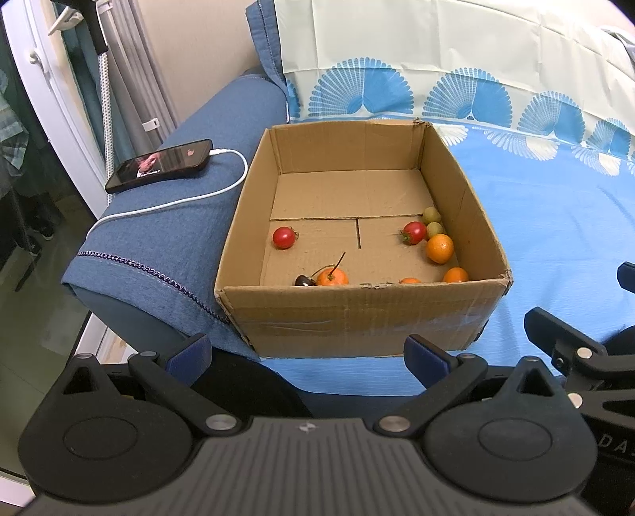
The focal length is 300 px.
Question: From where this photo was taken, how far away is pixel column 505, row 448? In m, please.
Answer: Approx. 0.043 meters.

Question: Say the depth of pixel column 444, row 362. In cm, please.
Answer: Approx. 9.7 centimeters.

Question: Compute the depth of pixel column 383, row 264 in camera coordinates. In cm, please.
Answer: Approx. 39.1 centimeters.

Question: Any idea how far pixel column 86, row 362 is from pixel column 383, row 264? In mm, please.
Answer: Approx. 362 millimeters.

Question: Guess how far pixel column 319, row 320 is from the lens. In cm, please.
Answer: Approx. 28.2 centimeters.

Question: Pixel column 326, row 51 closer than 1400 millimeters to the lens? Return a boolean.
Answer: True

